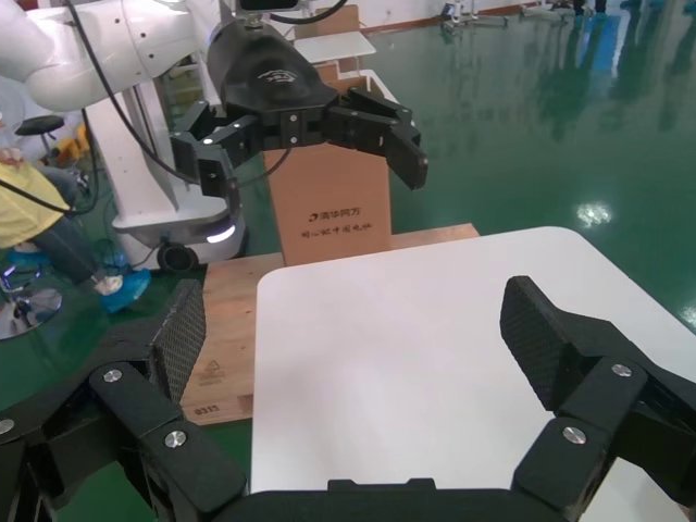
Can you tell how far the surface at (339, 191) is from the camera in cm? No need to be exact. Number only.
166

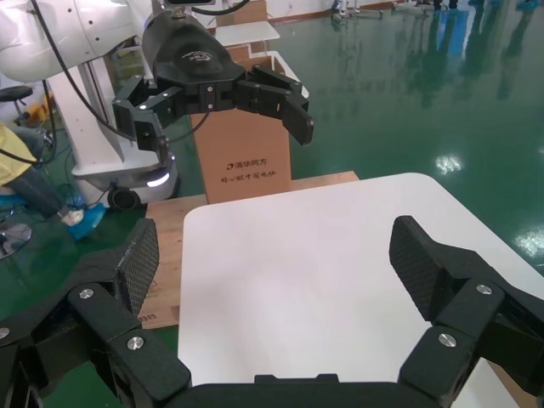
Can you tell how far the surface at (498, 262) is from the camera in cm? No need to be exact. Number only.
65

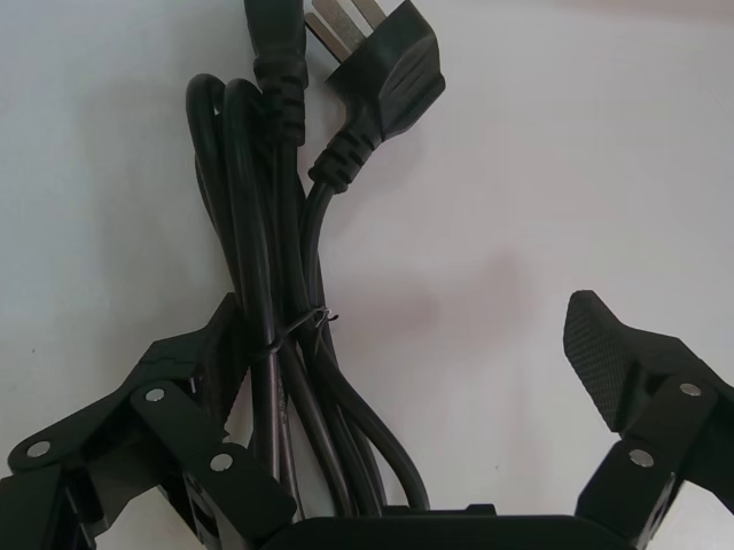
Can you tell how far the surface at (451, 299) is from the camera in cm? No need to be exact. Number only.
17

